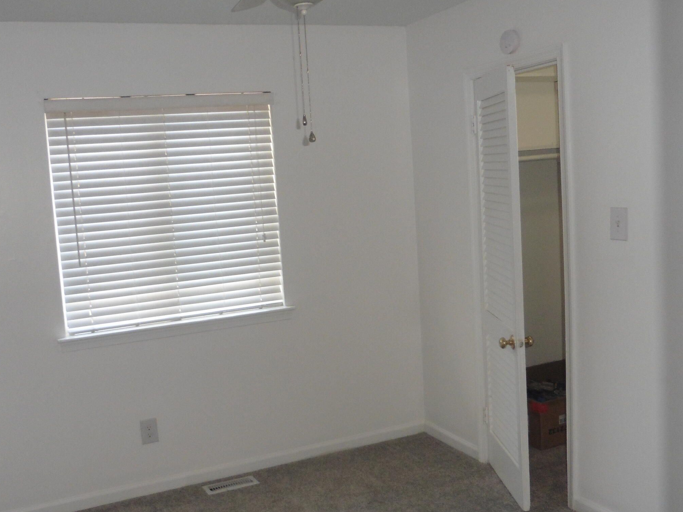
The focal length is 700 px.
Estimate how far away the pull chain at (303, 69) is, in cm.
205.8
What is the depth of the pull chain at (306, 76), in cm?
206.9
